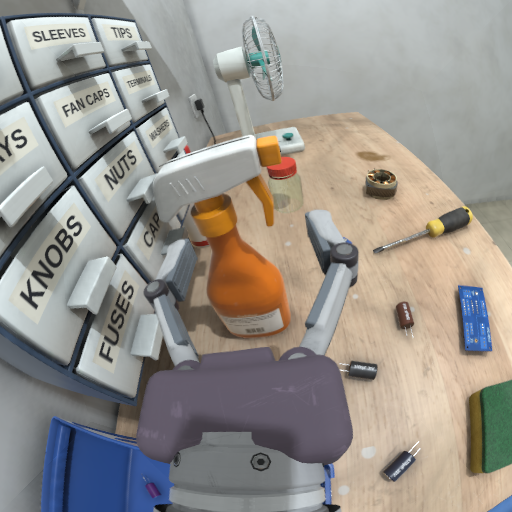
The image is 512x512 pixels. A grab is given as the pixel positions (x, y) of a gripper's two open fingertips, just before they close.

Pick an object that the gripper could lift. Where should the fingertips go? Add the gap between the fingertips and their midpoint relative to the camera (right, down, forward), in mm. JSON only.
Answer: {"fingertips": [[358, 389], [365, 355]], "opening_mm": 40, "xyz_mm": [114, 126, 227]}

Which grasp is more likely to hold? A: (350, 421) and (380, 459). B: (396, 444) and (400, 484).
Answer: B

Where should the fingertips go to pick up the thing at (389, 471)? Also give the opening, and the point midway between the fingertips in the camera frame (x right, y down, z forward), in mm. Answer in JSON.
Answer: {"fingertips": [[385, 454], [408, 477]], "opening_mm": 40, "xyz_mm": [136, 203, 146]}

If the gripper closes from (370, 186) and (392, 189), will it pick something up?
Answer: No

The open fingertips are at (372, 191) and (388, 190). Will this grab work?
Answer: No

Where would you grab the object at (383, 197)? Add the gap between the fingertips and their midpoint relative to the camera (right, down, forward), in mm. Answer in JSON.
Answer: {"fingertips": [[360, 185], [401, 191]], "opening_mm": 84, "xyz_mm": [246, -133, 425]}

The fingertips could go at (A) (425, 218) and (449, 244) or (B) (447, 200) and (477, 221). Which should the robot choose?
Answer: A

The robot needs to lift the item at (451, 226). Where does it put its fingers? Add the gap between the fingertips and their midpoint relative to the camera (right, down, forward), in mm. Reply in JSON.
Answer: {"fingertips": [[418, 225], [433, 243]], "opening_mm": 45, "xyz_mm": [273, -35, 326]}

